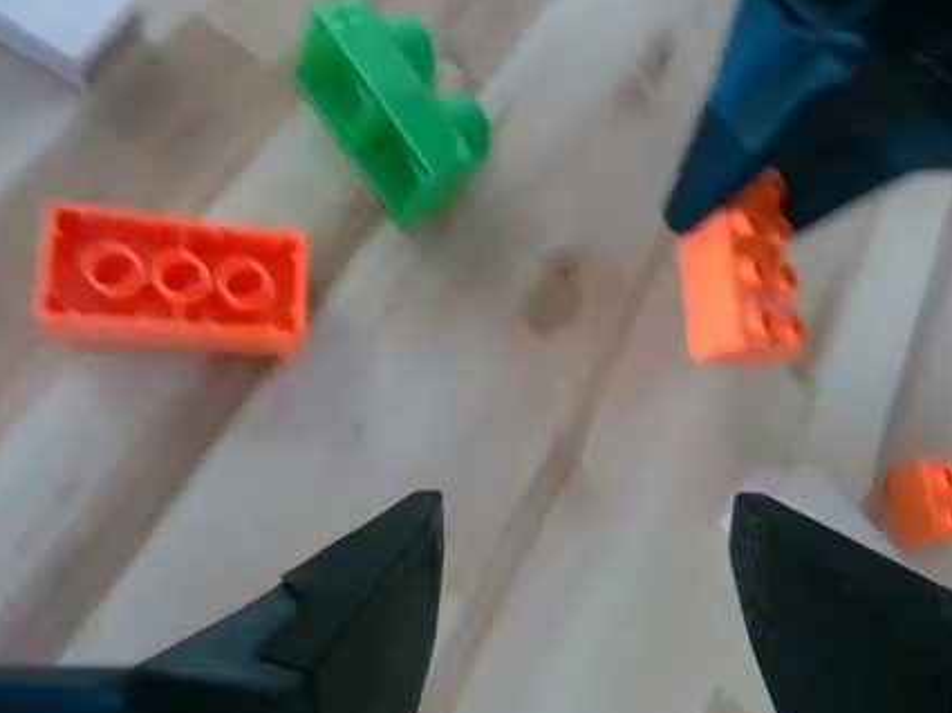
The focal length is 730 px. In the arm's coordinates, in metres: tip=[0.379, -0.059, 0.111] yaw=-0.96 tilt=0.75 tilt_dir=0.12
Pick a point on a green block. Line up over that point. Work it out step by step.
Green block: at (411, 135)
Spot straight below the gripper: (406, 577)
Offset right in the image: about -0.013 m
Offset up in the image: about 0.129 m
Image right, in the arm's axes = (cos(yaw), sin(yaw)) = (cos(-0.96), sin(-0.96)) = (0.574, -0.819)
Image up, in the arm's axes = (-sin(yaw), cos(yaw)) = (0.819, 0.574)
Move = offset right * image right + offset up * image up = -0.013 * (0.574, -0.819) + 0.129 * (0.819, 0.574) = (0.098, 0.085) m
Goal = tip + move = (0.379, -0.059) + (0.098, 0.085) = (0.477, 0.026) m
Distance to move = sqrt(0.098^2 + 0.085^2) = 0.130 m
Lined up already (within 0.02 m)? 0.130 >= 0.02, so no
